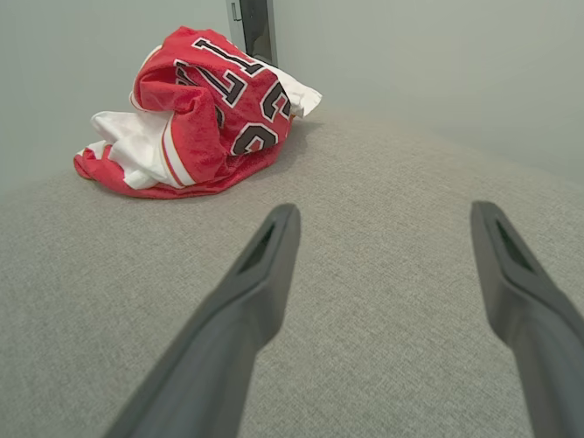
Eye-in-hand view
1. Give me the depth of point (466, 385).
8.6 inches.
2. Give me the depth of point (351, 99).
39.4 inches.
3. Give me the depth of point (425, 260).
11.7 inches.
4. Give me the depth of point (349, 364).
9.5 inches.
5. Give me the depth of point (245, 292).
3.4 inches.
